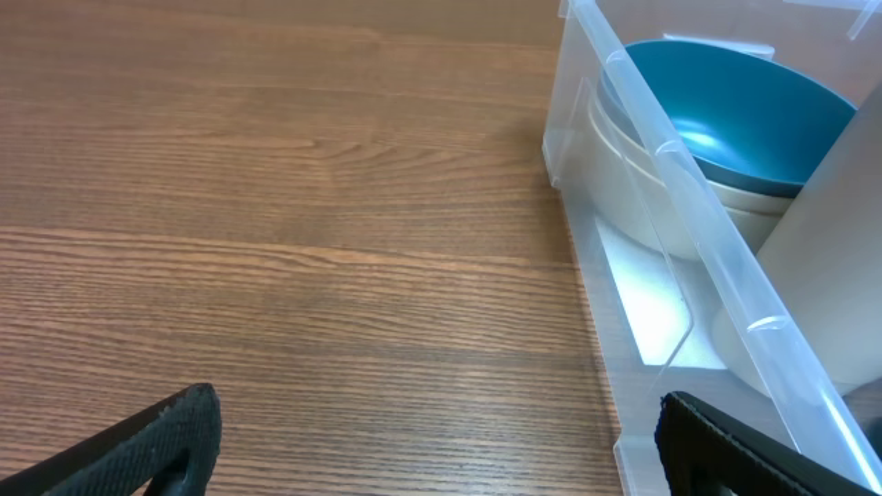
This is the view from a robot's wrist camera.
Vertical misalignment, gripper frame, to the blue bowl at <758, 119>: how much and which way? Up 1.3 cm.
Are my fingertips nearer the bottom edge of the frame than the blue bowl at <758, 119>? Yes.
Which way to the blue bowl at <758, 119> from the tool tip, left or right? Right.
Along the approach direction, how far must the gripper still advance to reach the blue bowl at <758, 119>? Approx. 27.7 cm.
